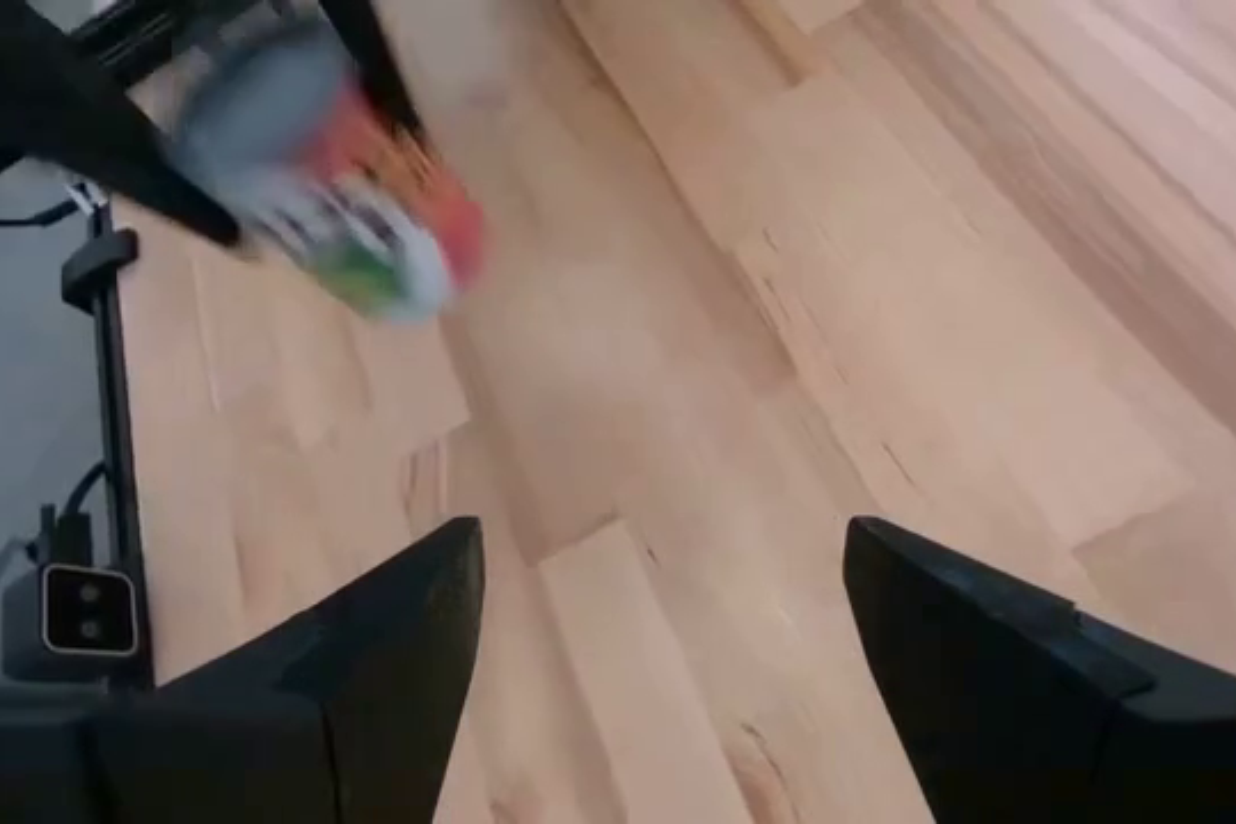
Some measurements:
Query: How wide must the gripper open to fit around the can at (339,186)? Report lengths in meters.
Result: 0.051 m, roughly.
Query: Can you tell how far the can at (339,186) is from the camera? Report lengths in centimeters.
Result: Roughly 20.9 cm from the viewpoint.
